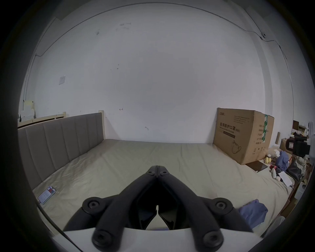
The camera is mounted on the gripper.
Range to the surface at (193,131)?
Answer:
44.6 inches.
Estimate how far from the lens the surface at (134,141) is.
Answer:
44.3 inches.
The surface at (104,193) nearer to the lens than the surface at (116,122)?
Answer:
Yes.
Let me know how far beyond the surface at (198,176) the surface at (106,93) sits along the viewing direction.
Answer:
21.0 inches.
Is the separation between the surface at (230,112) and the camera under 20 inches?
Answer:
No.
